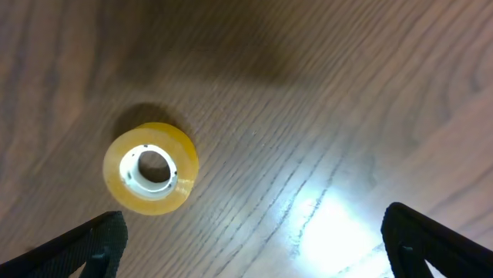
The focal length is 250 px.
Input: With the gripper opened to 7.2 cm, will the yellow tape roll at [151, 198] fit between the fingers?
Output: yes
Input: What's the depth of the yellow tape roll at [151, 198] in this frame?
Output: approximately 6.1 in
